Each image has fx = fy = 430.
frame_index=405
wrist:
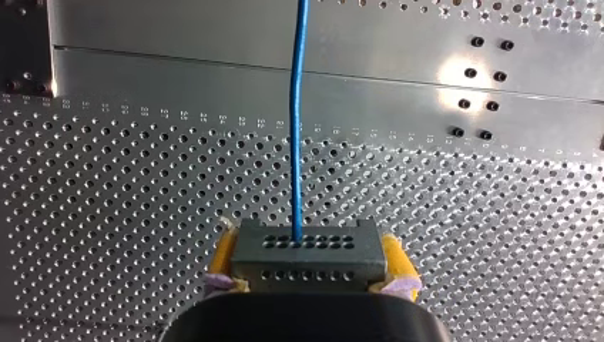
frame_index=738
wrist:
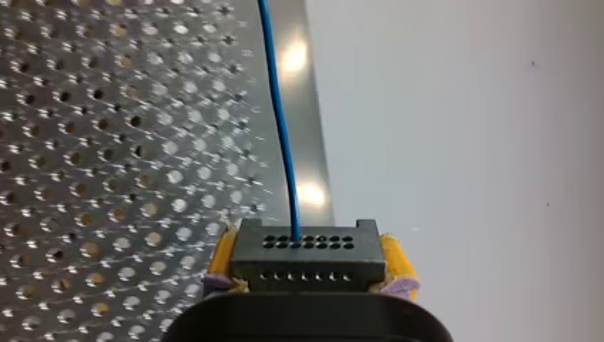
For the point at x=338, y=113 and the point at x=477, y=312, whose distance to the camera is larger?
The point at x=477, y=312
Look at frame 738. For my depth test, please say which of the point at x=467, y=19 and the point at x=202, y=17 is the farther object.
The point at x=467, y=19
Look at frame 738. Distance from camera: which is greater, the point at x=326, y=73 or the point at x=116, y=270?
The point at x=326, y=73
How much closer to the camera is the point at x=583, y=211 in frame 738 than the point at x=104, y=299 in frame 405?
86mm
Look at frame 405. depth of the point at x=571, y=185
About 472mm
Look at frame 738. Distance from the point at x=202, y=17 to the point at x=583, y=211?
About 395mm
